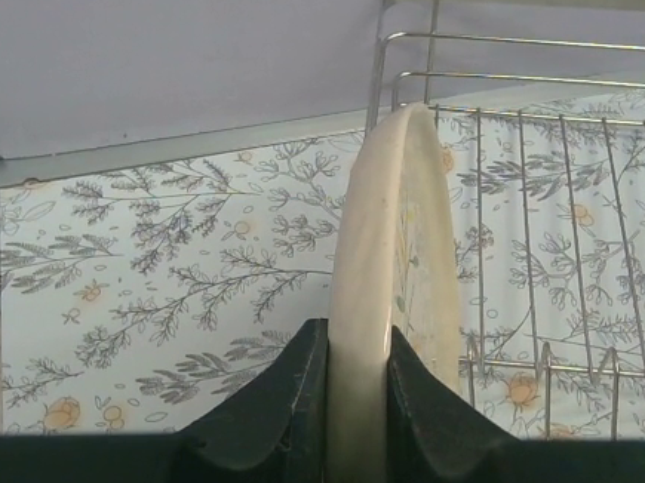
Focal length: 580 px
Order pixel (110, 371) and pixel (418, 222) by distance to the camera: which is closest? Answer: pixel (418, 222)
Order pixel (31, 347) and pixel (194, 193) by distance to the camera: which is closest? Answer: pixel (31, 347)
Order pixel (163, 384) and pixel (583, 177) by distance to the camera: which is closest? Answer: pixel (163, 384)
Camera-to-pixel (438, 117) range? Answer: 0.415 metres
